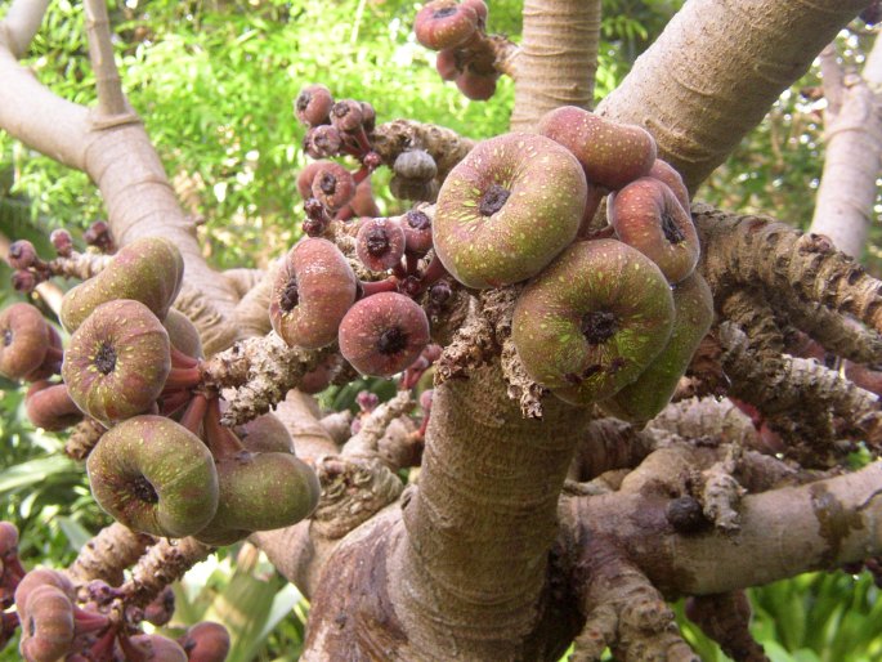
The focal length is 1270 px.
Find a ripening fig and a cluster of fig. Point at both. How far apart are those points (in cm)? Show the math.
Ripening fig: pixel (592, 320), depth ≈ 40.0 cm
Cluster of fig: pixel (577, 267), depth ≈ 39.5 cm
Offset across the image ≈ 1.7 cm
Depth offset = 40.0 - 39.5 = 0.5 cm
Total distance = √(offset across the image² + depth offset²) = √(1.7² + 0.5²) = 1.8 cm
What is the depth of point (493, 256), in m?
0.39
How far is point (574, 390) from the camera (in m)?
0.41
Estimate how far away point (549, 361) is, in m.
0.40
